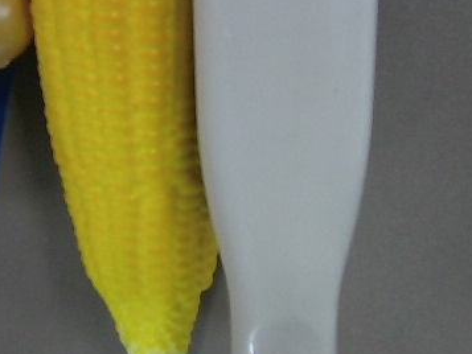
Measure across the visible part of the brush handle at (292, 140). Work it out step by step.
Physical size ≈ 3.3 cm
Edge pixels: (200, 140), (369, 140)
Apparent size = 369 - 200 = 169 px
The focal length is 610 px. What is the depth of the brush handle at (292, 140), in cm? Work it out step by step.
Depth = focal length · physical size / apparent size = 610 · 3.3 / 169 = 11.9 cm
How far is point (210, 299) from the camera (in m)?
0.20
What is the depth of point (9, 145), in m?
0.19
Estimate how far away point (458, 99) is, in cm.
18.9
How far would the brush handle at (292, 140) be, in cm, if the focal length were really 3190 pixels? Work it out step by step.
Depth = focal length · physical size / apparent size = 3190 · 3.3 / 169 = 62.3 cm
